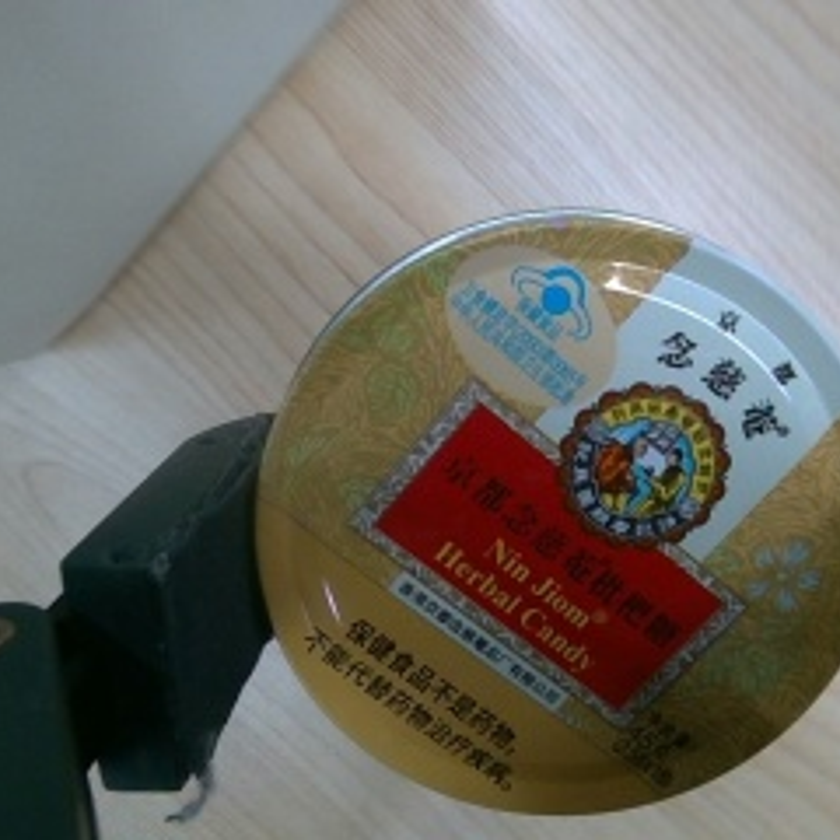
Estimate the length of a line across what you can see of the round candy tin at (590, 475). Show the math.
Actual span: about 6.2 cm
Edge pixels: (436, 785), (705, 247)
Apparent span = sqrt((705 - 436)^2 + (785 - 247)^2) = 602 px
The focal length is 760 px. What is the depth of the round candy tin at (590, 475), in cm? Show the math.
Distance = focal length * actual span / apparent span = 760 * 6.2 / 602 = 7.8 cm
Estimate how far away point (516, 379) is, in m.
0.073
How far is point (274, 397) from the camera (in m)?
0.191
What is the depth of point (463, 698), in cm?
8.0
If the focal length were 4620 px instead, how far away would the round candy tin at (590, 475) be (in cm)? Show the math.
Distance = focal length * actual span / apparent span = 4620 * 6.2 / 602 = 47.6 cm
